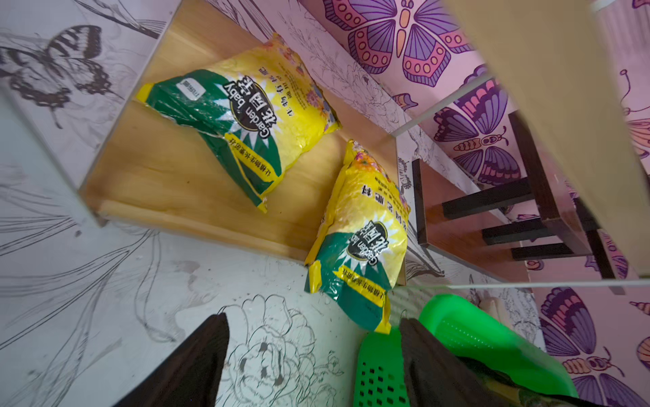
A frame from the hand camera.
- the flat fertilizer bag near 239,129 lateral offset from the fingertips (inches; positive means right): -2.2
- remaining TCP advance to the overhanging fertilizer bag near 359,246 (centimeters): 8.3
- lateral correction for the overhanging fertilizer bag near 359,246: right
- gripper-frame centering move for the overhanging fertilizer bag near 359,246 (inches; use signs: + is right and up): (1.4, -1.0)
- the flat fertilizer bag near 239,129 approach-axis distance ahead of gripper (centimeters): 11.0
